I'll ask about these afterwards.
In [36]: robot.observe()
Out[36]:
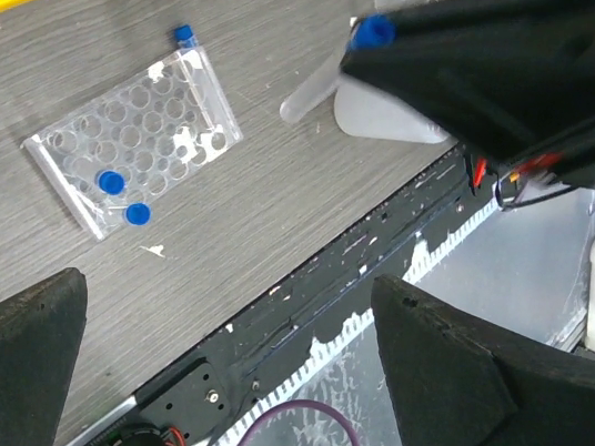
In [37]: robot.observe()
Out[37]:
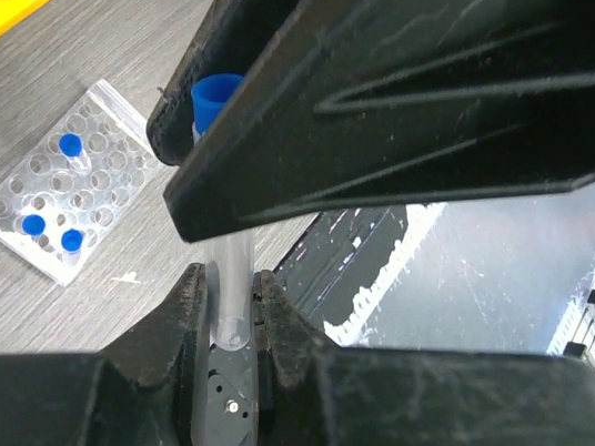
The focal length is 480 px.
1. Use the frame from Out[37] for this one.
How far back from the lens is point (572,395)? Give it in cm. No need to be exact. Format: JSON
{"result_cm": 4}
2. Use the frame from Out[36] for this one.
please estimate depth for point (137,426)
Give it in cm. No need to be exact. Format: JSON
{"result_cm": 38}
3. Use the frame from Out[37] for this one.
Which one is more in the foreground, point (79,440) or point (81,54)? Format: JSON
{"result": "point (79,440)"}
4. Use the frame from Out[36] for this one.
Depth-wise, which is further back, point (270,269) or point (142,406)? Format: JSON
{"result": "point (270,269)"}
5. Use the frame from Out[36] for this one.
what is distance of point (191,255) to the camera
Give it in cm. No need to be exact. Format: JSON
{"result_cm": 39}
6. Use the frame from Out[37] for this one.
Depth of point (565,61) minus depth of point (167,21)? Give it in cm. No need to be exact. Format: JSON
{"result_cm": -31}
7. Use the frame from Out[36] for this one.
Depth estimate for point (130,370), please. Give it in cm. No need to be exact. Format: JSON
{"result_cm": 38}
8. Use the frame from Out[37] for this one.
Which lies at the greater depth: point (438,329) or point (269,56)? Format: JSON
{"result": "point (438,329)"}
